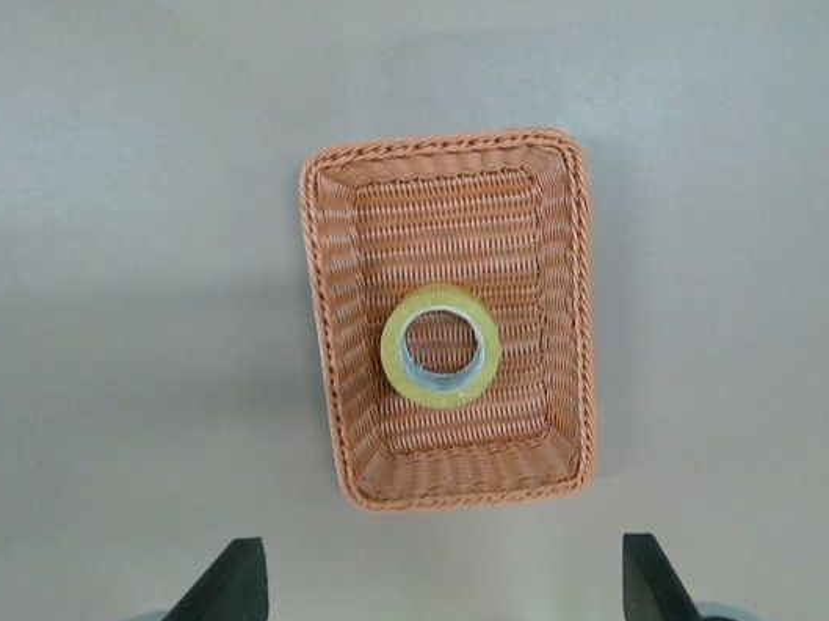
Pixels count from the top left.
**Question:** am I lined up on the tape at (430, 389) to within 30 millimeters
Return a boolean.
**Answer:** false

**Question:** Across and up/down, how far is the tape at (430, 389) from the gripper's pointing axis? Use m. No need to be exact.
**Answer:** 0.04 meters to the left and 0.05 meters down

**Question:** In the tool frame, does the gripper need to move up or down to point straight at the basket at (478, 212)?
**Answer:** up

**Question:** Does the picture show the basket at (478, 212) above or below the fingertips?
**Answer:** above

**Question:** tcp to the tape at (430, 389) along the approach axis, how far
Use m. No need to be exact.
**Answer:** about 0.42 meters

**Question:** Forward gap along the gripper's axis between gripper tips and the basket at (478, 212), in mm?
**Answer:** about 431 millimeters

